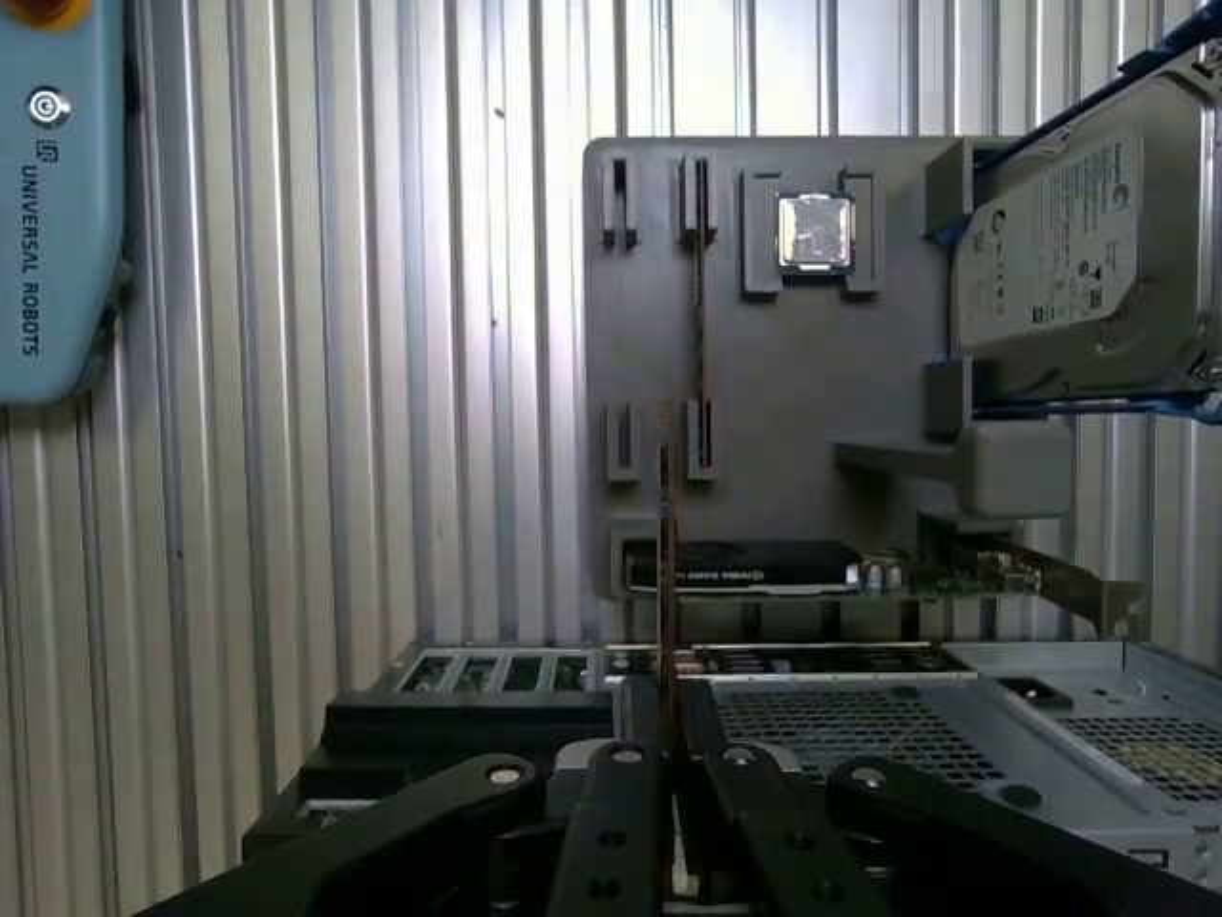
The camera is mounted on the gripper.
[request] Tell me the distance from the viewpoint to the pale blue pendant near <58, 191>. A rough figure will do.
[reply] 31 cm
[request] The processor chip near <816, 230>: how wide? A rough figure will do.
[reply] 3 cm
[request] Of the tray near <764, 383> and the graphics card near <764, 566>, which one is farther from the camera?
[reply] The tray
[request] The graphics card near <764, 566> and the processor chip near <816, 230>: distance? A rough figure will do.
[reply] 16 cm
